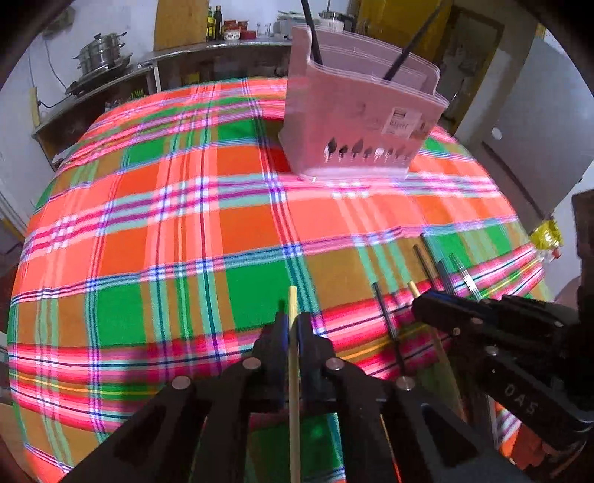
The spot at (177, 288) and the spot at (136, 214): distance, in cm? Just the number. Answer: 8.7
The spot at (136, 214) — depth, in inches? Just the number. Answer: 6.5
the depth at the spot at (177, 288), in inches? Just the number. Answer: 5.6
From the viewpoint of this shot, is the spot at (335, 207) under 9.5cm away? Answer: Nope.
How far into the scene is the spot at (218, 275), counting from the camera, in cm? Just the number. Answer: 15.2
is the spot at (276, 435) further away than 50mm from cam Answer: Yep.
